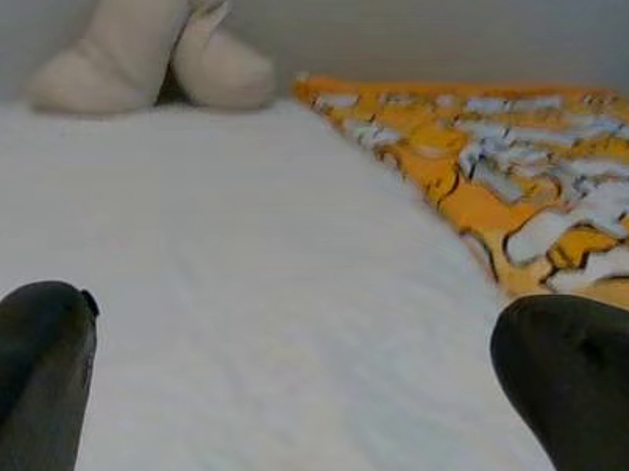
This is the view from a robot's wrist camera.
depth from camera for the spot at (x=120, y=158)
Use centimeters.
89.2 centimeters
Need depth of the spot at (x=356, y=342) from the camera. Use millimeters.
496 millimeters
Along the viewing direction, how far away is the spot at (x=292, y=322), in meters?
0.516 meters
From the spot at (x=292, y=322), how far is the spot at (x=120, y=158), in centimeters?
49.1 centimeters
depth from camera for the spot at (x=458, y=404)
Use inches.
17.1 inches
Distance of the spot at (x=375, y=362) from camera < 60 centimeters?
yes
